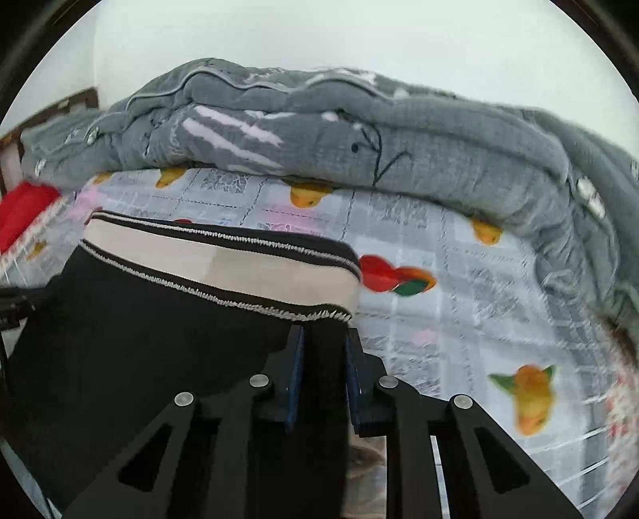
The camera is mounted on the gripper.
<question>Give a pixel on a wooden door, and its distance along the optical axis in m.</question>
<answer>can't see any wooden door</answer>
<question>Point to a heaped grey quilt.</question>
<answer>(360, 132)</answer>
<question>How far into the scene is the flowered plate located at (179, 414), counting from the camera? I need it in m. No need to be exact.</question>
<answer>flowered plate not visible</answer>
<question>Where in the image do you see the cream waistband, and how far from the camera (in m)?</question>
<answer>(223, 264), 0.15 meters</answer>
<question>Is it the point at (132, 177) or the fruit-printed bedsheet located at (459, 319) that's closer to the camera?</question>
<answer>fruit-printed bedsheet located at (459, 319)</answer>
